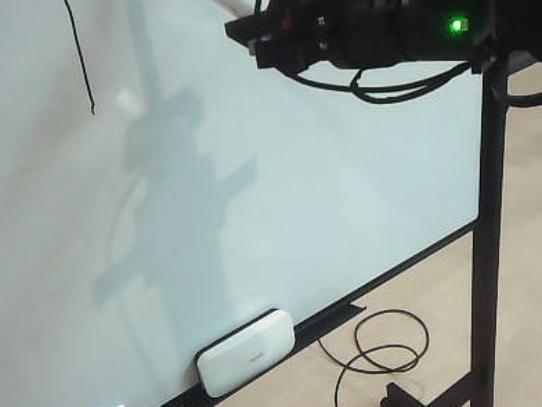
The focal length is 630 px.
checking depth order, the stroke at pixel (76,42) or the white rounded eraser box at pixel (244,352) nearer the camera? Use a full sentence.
Between the stroke at pixel (76,42) and the white rounded eraser box at pixel (244,352), the one closer to the camera is the stroke.
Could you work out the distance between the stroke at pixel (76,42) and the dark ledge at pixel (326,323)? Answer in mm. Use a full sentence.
A string stretched from the stroke at pixel (76,42) to the dark ledge at pixel (326,323) would measure 478 mm.
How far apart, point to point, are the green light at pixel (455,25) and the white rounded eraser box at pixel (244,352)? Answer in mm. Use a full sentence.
The distance separating the green light at pixel (455,25) and the white rounded eraser box at pixel (244,352) is roughly 486 mm.
